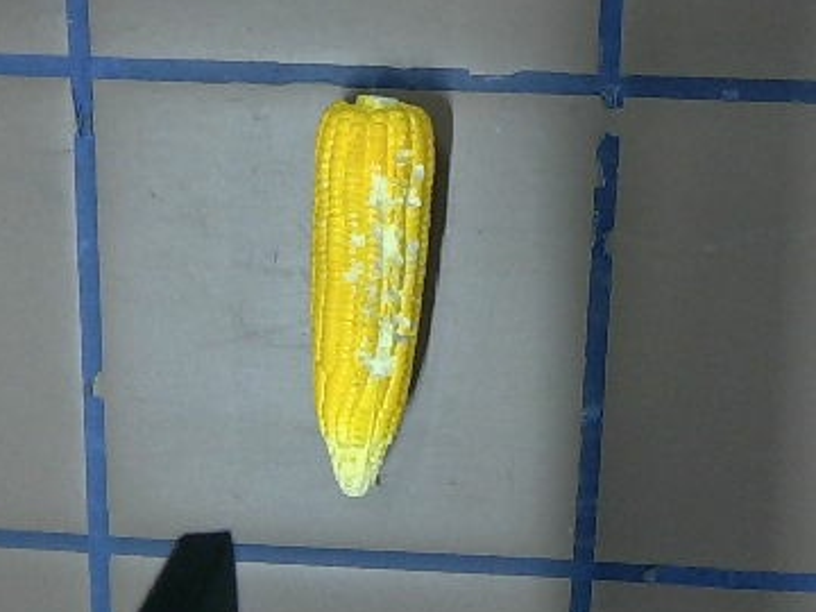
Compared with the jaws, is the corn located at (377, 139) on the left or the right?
From what I can see, left.

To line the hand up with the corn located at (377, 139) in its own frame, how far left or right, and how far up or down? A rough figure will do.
Go 0.05m to the left and 0.04m up.

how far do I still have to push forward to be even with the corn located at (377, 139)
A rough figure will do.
That'd be 0.28m.

